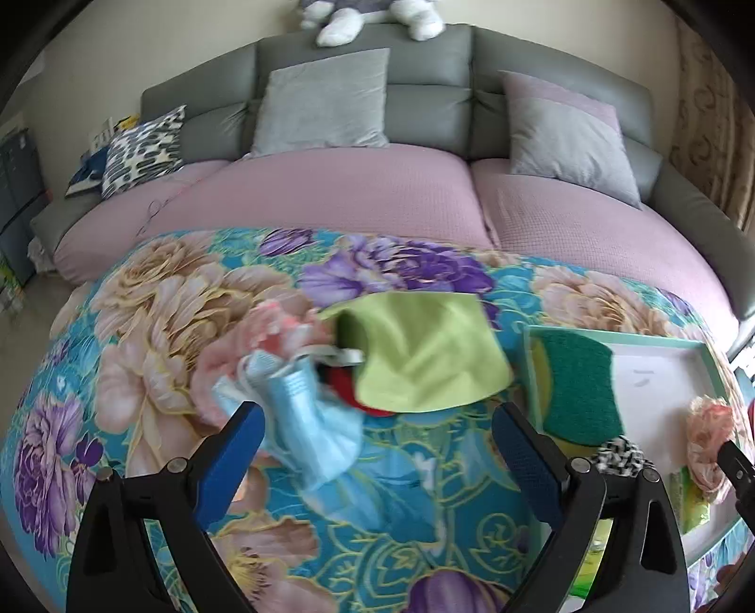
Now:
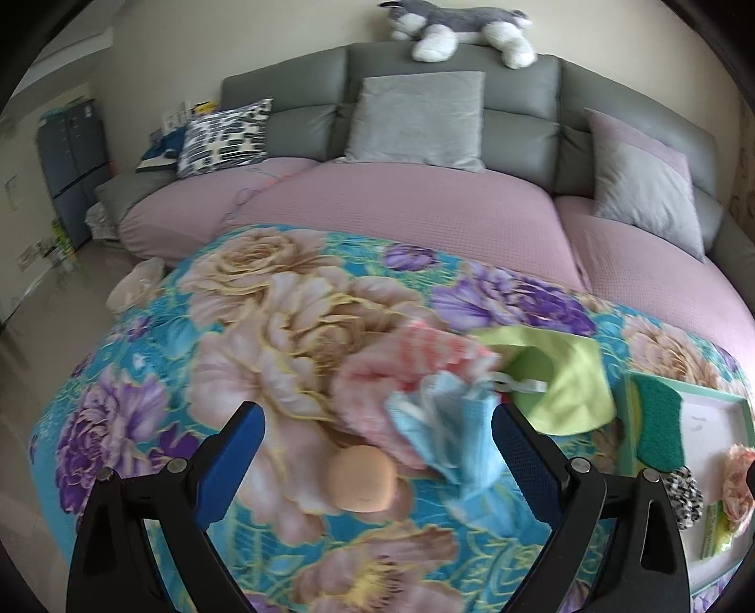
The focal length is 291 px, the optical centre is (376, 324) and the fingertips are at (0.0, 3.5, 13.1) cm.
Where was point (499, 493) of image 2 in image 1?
[359, 482]
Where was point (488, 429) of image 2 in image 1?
[301, 411]
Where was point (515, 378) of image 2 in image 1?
[339, 349]
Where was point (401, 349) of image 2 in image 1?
[234, 333]
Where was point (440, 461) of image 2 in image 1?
[274, 447]
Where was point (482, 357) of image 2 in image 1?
[290, 330]
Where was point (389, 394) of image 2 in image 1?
[217, 380]
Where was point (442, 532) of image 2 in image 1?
[299, 524]
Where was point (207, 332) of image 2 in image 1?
[107, 345]
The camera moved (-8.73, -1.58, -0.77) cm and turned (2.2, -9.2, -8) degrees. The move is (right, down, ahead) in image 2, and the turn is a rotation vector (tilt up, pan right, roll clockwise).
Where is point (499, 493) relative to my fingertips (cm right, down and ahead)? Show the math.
Same point in image 1: (359, 482)
Lens distortion: too large to triangulate
Depth ≈ 17.1 cm
Right of the camera ≈ 8.9 cm
Down from the camera ≈ 12.3 cm
Offset = (right, down, depth) − fingertips = (8.9, 12.3, 17.1) − (0.0, 3.5, 13.1) = (8.9, 8.8, 4.0) cm
Between the fingers? no
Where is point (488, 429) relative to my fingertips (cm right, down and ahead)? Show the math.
Same point in image 1: (301, 411)
Lens distortion: too large to triangulate
Depth ≈ 15.3 cm
Right of the camera ≈ 6.6 cm
Down from the camera ≈ 6.2 cm
Offset = (right, down, depth) − fingertips = (6.6, 6.2, 15.3) − (0.0, 3.5, 13.1) = (6.6, 2.7, 2.2) cm
Between the fingers? no
